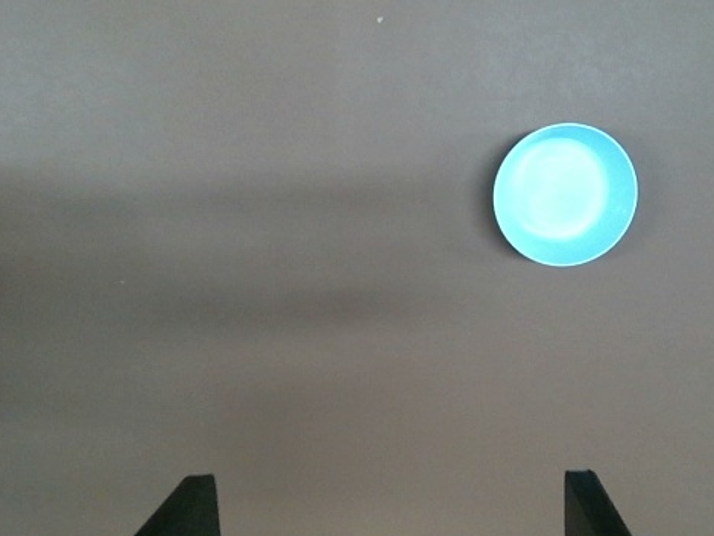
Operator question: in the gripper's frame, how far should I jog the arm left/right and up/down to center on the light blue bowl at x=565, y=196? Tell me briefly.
You'd move 13.5cm right and 8.1cm up.
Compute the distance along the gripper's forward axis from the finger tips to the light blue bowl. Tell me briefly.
37.1cm more.
